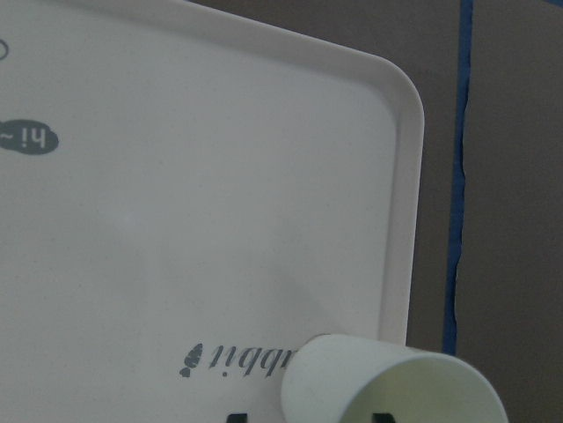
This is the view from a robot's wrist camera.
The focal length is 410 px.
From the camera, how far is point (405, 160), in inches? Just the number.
9.6
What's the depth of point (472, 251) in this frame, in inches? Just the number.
10.1
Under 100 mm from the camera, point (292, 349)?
No.
